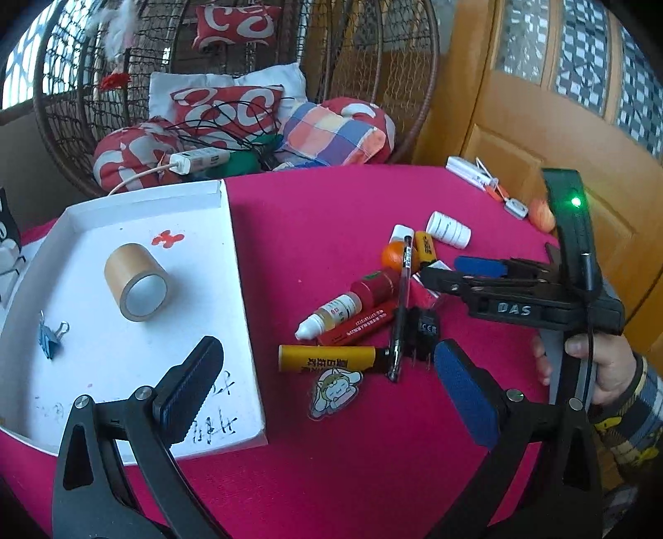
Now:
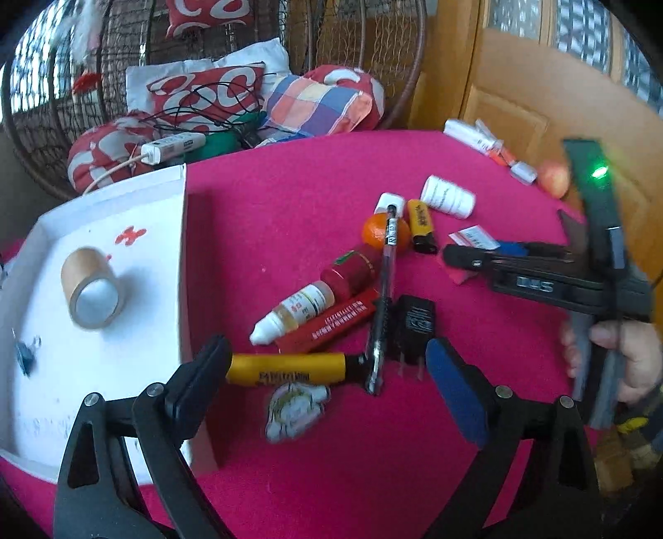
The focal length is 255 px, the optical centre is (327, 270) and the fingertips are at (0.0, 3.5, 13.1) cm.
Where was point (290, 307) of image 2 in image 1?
[329, 311]
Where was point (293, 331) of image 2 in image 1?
[331, 329]
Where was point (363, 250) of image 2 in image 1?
[386, 271]
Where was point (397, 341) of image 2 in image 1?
[411, 341]
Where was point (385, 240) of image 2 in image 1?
[403, 263]
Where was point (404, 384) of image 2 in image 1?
[417, 375]
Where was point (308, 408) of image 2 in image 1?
[347, 388]
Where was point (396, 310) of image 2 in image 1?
[410, 317]
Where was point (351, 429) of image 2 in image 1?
[378, 407]
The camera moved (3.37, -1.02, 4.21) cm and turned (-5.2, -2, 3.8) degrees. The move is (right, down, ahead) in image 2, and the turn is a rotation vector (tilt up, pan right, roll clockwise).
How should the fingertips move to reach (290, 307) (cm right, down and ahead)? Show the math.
In image 1: (329, 311)
Lens distortion: small
Without the rotation = (329, 311) rotated by (5.2, 2, -3.8) degrees = (340, 287)
Parallax in x = 340 - 290 = 50 px
Pixels from centre = 340 - 327 = 13 px
Depth = (focal length × move right - pixels from centre × move ahead) / parallax = (255 × 3.37 - 13 × 4.21) / 50 = (859.35 - 54.73) / 50 = 804.62 / 50 = 16.1 cm
Right of the camera = (x - centre x) × depth / focal length = (290 - 327) × 16.1 / 255 = -2.3 cm
Down from the camera = (y - centre y) × depth / focal length = (307 - 270) × 16.1 / 255 = 2.3 cm
From the fingertips = (right, down, depth) - fingertips = (-2.3, 2.3, 16.1) - (0.0, 3.5, 13.1) = (-2.3, -1.2, 3.0) cm
Between the fingers? no
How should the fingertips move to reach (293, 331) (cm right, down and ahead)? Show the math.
In image 1: (331, 329)
Lens distortion: small
Without the rotation = (331, 329) rotated by (5.2, 2, -3.8) degrees = (343, 304)
Parallax in x = 343 - 293 = 50 px
Pixels from centre = 343 - 327 = 16 px
Depth = (focal length × move right - pixels from centre × move ahead) / parallax = (255 × 3.37 - 16 × 4.21) / 50 = (859.35 - 67.36) / 50 = 791.99 / 50 = 15.8 cm
Right of the camera = (x - centre x) × depth / focal length = (293 - 327) × 15.8 / 255 = -2.1 cm
Down from the camera = (y - centre y) × depth / focal length = (331 - 270) × 15.8 / 255 = 3.8 cm
From the fingertips = (right, down, depth) - fingertips = (-2.1, 3.8, 15.8) - (0.0, 3.5, 13.1) = (-2.1, 0.3, 2.7) cm
Between the fingers? no
